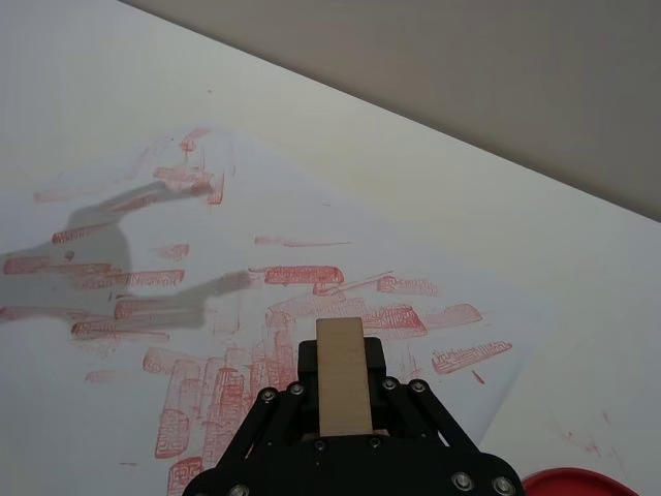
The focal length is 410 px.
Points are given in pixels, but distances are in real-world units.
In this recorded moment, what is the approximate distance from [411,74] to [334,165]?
0.111 meters

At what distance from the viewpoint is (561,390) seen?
7.49 inches

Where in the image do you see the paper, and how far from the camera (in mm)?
(195, 311), 203 mm

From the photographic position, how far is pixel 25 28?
0.453 m

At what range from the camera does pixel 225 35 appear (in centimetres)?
45.4

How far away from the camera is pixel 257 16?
40.7 cm

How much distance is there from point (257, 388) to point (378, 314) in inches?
2.78

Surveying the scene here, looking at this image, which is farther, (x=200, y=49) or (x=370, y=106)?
(x=200, y=49)

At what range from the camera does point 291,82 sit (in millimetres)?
387

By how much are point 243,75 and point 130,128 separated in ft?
0.413

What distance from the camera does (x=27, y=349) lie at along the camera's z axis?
184mm

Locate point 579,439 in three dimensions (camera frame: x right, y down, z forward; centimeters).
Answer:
(11.0, 8.3, 17.5)

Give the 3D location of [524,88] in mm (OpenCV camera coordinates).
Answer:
(138, -113, 284)

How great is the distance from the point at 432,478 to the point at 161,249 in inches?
7.36

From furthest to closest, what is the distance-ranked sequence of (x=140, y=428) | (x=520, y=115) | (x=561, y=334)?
(x=520, y=115) > (x=561, y=334) > (x=140, y=428)

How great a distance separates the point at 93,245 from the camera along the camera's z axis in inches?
9.06

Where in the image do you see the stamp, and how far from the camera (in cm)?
[343,377], 14.3 cm

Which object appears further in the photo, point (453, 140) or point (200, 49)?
point (200, 49)

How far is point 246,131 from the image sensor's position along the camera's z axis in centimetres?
32.4
